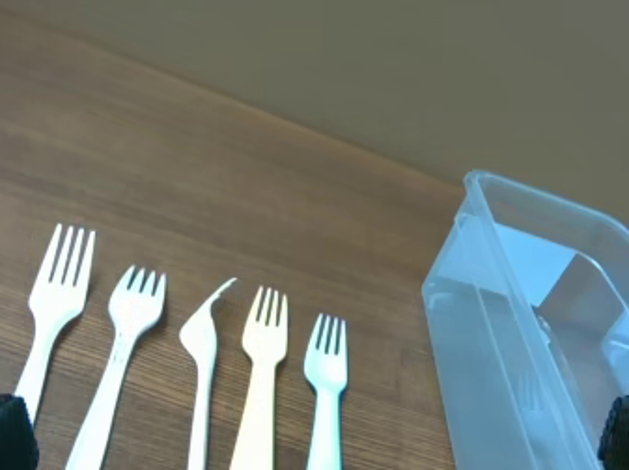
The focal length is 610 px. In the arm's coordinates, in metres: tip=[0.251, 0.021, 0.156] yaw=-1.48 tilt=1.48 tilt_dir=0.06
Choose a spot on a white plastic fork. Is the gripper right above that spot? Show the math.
White plastic fork: pixel (58, 290)
Where the gripper would land: below the image
Offset right in the image ≈ -0.088 m
Offset up in the image ≈ 0.189 m
Image right, in the arm's axes = (cos(yaw), sin(yaw)) = (cos(-1.48), sin(-1.48)) = (0.091, -0.996)
Image up, in the arm's axes = (-sin(yaw), cos(yaw)) = (0.996, 0.091)
Move = offset right × image right + offset up × image up = -0.088 × (0.091, -0.996) + 0.189 × (0.996, 0.091) = (0.180, 0.105) m
Goal = tip + move = (0.251, 0.021) + (0.180, 0.105) = (0.431, 0.126) m
Length of the move = √(0.180² + 0.105²) = 0.208 m
Lined up (within 0.02 m)? 0.208 ≥ 0.02, so no
